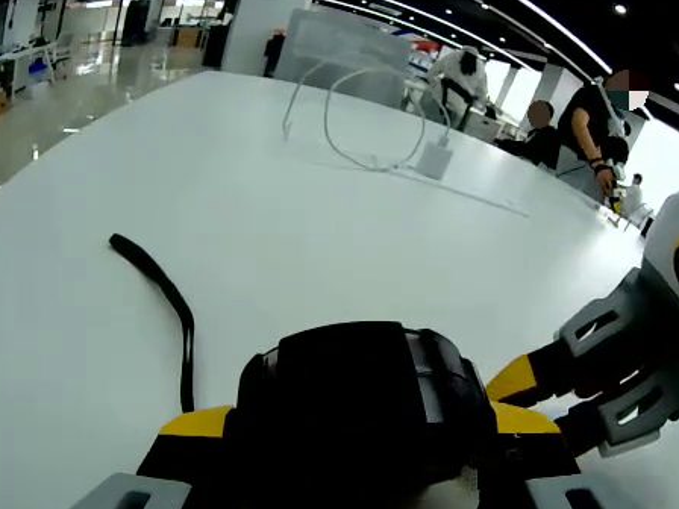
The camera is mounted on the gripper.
<question>Are the camera and the spot at (193, 380) more than 100 mm apart? Write 1 for yes and 0 for no.</question>
<answer>1</answer>
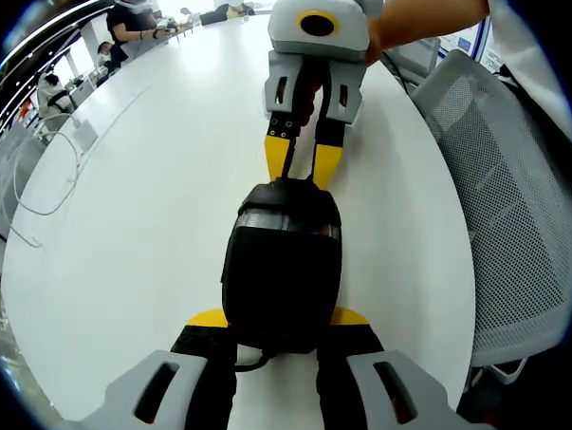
<question>Are the camera and the spot at (359, 234) more than 220 mm apart? Write 1 for yes and 0 for no.</question>
<answer>0</answer>
